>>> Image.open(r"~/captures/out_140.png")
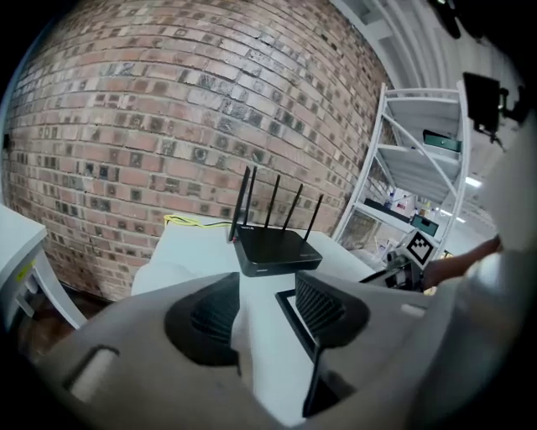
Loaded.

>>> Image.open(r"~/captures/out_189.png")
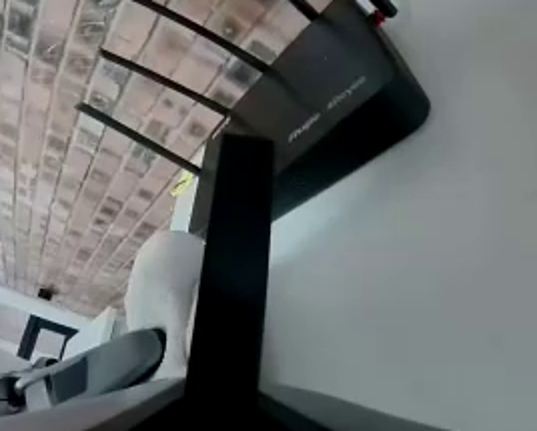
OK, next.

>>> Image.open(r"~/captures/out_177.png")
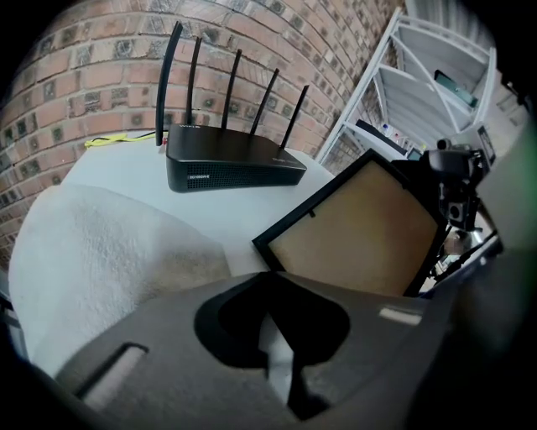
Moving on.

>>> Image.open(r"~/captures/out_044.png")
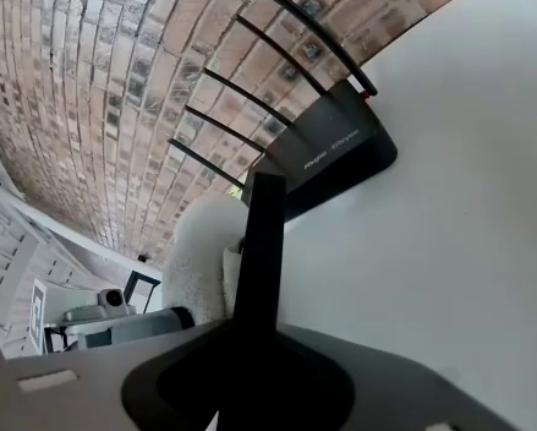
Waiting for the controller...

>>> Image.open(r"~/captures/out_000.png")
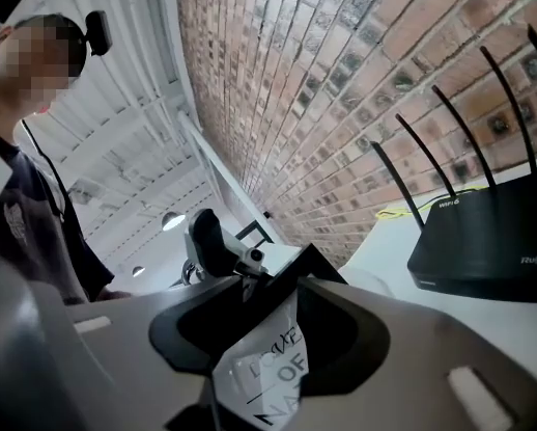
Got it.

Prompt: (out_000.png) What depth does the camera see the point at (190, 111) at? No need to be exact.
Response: It's roughly 1575 mm from the lens.

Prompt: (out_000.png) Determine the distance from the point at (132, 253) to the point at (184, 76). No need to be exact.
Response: Somewhere around 5220 mm.

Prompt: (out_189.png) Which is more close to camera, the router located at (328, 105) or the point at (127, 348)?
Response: The nearer one is the point at (127, 348).

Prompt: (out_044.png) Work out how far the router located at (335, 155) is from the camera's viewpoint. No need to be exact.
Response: Around 181 mm.

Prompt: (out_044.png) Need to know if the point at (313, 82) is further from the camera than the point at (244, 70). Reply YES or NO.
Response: NO

